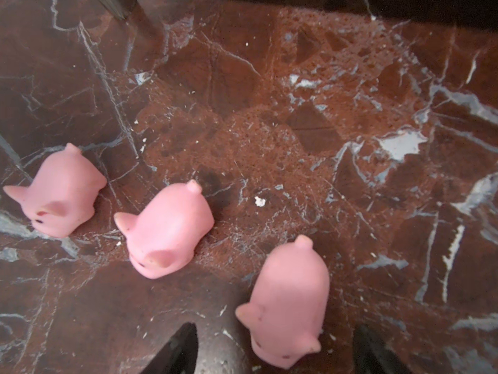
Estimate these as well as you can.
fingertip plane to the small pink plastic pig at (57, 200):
54 mm.
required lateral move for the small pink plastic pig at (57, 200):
Left.
